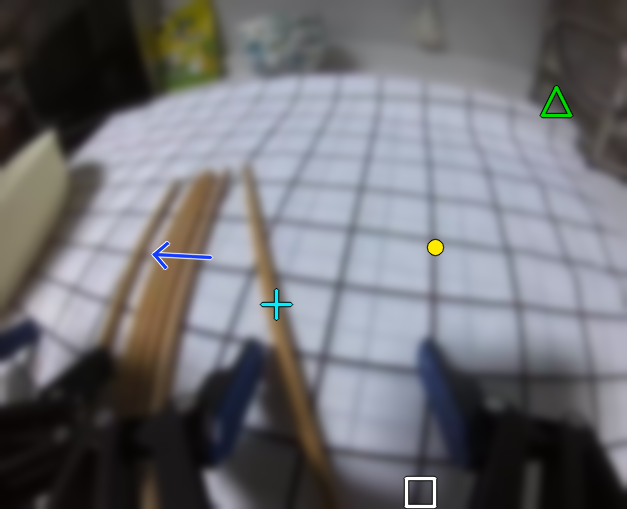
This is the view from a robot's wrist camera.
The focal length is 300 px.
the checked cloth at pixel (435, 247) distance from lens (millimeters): 155
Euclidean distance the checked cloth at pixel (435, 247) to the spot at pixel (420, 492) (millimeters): 124
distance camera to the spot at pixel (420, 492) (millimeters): 79
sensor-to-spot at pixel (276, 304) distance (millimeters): 140
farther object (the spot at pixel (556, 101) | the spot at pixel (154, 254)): spot at pixel (556, 101)
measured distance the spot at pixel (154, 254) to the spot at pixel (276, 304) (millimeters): 99
